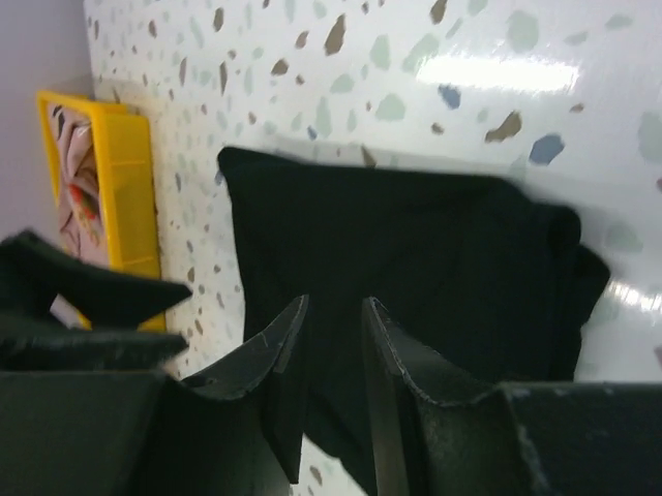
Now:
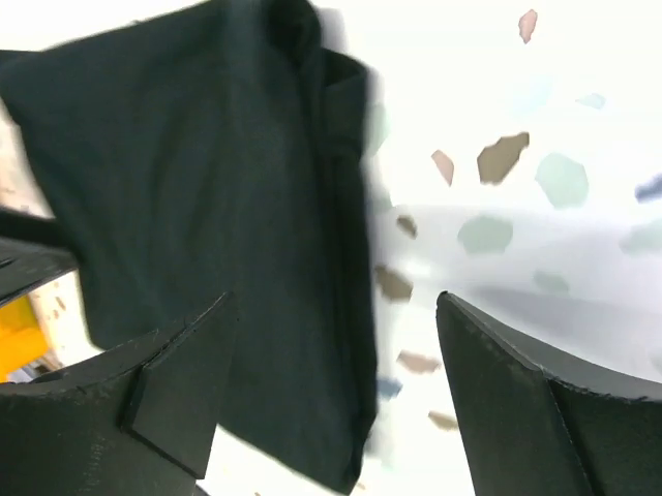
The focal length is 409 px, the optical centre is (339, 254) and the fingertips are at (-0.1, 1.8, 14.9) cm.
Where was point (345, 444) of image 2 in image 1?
out of view
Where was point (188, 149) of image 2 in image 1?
[407, 272]
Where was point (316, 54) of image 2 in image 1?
[573, 255]
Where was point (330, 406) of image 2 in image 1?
out of view
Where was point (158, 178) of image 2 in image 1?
[366, 283]
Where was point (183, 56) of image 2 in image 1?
[430, 206]
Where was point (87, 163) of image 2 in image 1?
[294, 252]
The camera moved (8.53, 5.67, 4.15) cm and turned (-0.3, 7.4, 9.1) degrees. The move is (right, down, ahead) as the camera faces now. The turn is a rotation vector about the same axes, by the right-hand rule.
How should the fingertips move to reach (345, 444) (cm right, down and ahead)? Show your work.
Same point in image 1: out of view, so can't triangulate
Depth by eye: about 20.4 cm
Right of the camera = (x - centre x) * depth / focal length = (345 - 339) * 20.4 / 409 = 0.3 cm
Down from the camera = (y - centre y) * depth / focal length = (444 - 254) * 20.4 / 409 = 9.5 cm
Offset = (right, down, depth) - fingertips = (0.3, 9.5, 20.4) - (-0.1, 1.8, 14.9) = (0.4, 7.7, 5.5) cm
Would the fingertips close on that exact spot? no
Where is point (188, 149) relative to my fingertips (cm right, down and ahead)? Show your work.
Same point in image 1: (407, 272)
Lens distortion: small
With the camera's turn undone = (407, 272) rotated by (0.3, -7.4, -9.1) degrees = (356, 263)
Disparity in x = 356 - 188 = 168 px
Pixels from centre = 356 - 339 = 17 px
Depth = (focal length * move right - pixels from centre * move ahead) / disparity = (409 * 8.53 - 17 * 4.15) / 168 = (3488.77 - 70.55) / 168 = 3418.22 / 168 = 20.3 cm
Right of the camera = (x - centre x) * depth / focal length = (188 - 339) * 20.3 / 409 = -7.5 cm
Down from the camera = (y - centre y) * depth / focal length = (149 - 254) * 20.3 / 409 = -5.2 cm
Offset = (right, down, depth) - fingertips = (-7.5, -5.2, 20.3) - (-0.1, 1.8, 14.9) = (-7.4, -7.0, 5.4) cm
Would the fingertips close on that exact spot? no
